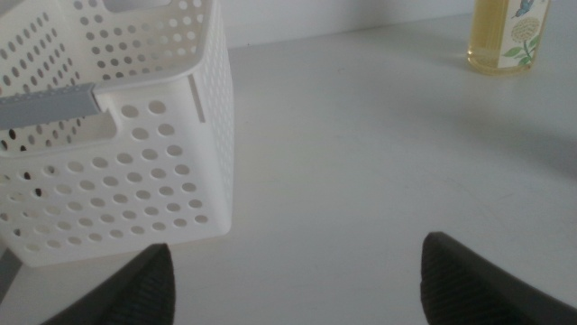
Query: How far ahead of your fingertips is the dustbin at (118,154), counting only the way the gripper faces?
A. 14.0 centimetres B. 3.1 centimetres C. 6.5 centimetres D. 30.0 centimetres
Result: A.
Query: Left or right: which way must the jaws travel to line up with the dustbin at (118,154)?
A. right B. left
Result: B.
